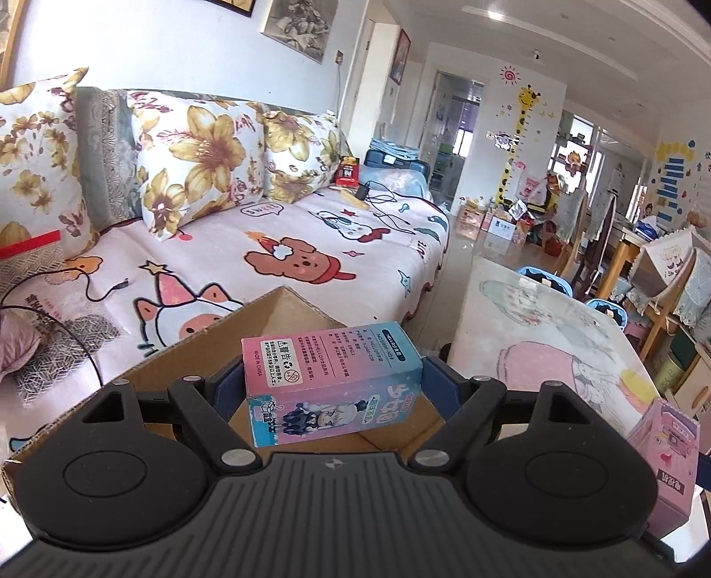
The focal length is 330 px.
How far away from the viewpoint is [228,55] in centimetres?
92.1

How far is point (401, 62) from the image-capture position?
2463 mm

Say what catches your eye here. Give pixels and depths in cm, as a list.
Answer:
- pink-and-blue toy box [330,382]: 11.6 cm
- sofa [311,249]: 87.4 cm
- open cardboard carton [284,320]: 30.3 cm

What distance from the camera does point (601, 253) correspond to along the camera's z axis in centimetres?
153.1

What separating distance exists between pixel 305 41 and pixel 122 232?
1.22m

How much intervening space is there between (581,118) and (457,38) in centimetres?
210.7

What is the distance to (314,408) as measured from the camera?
0.12 meters

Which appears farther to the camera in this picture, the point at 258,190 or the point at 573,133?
the point at 573,133

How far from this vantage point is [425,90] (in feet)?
10.78

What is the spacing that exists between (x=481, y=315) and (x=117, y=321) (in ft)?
1.98

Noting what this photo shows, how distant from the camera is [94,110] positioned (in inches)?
20.25

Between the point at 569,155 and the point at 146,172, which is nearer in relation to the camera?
the point at 146,172

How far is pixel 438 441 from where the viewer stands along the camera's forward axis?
0.210 feet

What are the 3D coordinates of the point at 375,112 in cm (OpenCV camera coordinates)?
(31.0, -137.0, 242.0)

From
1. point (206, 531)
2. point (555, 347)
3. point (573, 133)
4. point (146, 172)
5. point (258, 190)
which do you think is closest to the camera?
point (206, 531)

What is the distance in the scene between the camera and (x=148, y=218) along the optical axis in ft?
2.13

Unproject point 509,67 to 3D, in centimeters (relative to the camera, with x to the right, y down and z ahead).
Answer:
(196.0, -245.2, 280.9)

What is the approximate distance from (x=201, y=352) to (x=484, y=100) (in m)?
3.98
